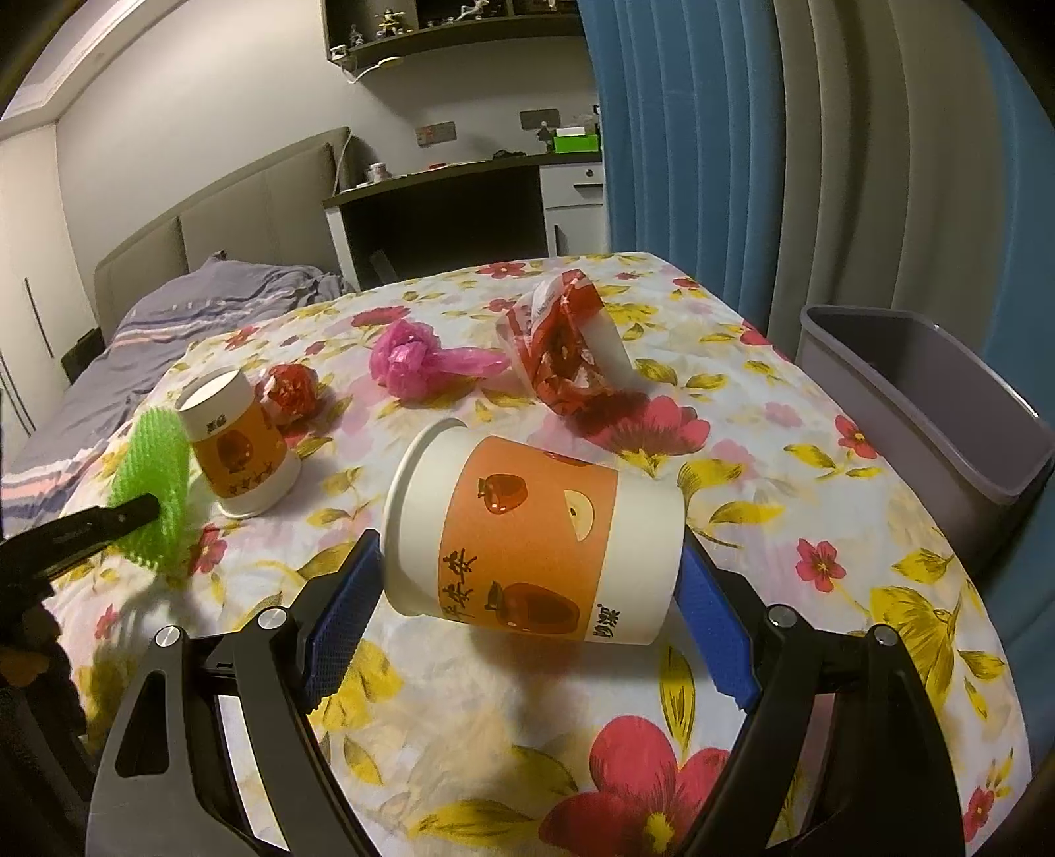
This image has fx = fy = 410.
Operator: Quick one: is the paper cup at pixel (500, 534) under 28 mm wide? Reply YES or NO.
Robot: NO.
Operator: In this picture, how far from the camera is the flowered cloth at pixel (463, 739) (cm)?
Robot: Roughly 11.6 cm.
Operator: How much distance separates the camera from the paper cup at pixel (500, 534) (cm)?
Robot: Roughly 10.3 cm.
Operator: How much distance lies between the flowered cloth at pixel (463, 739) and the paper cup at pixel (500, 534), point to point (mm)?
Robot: Roughly 88 mm.
